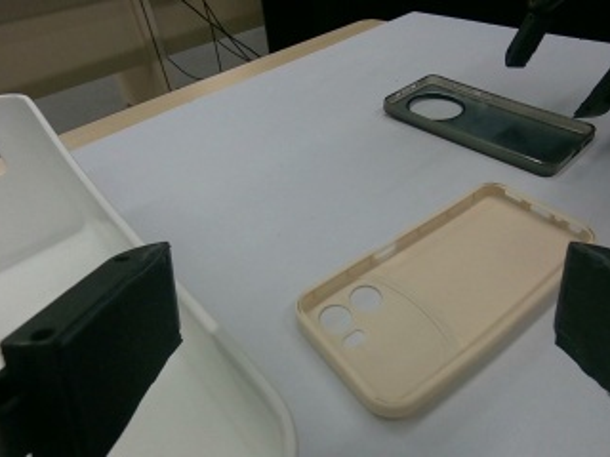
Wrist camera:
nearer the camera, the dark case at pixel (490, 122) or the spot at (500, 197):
the spot at (500, 197)
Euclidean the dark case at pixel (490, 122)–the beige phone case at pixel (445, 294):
19.9 cm
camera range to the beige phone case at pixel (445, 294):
21.5 cm
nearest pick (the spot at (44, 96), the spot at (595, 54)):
the spot at (595, 54)
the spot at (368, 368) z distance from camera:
18.8 cm
